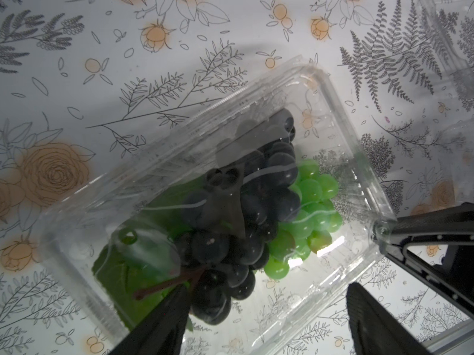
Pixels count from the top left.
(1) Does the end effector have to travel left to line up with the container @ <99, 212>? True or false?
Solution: true
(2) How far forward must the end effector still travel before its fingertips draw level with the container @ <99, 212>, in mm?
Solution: 61
